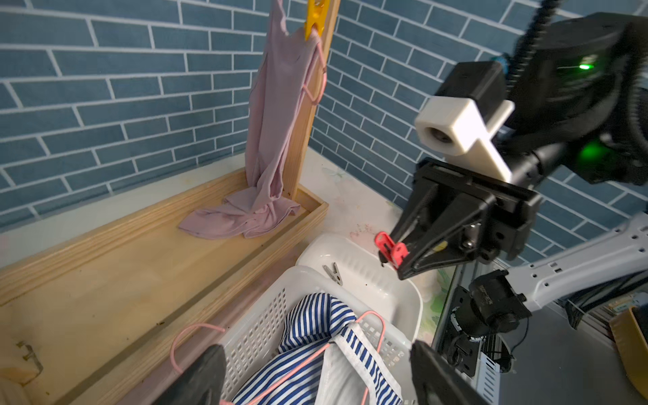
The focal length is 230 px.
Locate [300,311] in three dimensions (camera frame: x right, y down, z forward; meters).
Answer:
(-0.024, 0.136, 0.350)

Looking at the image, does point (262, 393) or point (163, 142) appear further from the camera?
point (163, 142)

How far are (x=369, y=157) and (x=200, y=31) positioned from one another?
1.917 feet

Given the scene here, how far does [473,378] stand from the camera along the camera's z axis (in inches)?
17.14

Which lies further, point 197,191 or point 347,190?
point 347,190

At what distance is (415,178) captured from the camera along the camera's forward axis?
0.22 metres

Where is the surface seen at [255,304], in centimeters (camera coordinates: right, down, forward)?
(-8.4, 11.4, 31.6)

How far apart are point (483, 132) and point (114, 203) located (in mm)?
646

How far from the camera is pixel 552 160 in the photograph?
19.7 cm

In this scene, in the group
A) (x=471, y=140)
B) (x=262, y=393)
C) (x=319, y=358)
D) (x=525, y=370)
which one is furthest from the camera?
(x=525, y=370)

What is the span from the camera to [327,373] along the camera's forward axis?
29.8 cm

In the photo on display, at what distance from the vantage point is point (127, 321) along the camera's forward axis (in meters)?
0.35

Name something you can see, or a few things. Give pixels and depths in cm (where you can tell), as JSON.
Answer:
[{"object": "grey clothespin", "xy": [332, 274]}, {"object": "red clothespin", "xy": [390, 247], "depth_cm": 19.3}]

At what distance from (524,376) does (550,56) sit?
1.904 ft

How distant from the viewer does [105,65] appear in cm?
40.6

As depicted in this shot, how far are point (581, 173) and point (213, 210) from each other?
56.6 centimetres

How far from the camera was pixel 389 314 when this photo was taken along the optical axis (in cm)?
47.9

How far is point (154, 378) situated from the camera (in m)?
0.31
